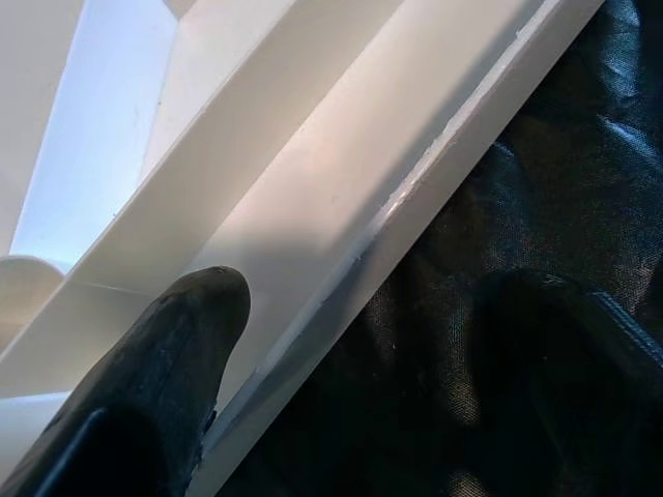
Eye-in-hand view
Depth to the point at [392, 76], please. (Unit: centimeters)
14.6 cm
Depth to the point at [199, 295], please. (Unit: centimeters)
7.7 cm
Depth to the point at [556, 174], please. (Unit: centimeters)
10.8 cm
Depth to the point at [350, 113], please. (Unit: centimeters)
14.7 cm
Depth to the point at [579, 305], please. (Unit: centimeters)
7.3 cm
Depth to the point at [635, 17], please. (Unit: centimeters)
11.5 cm
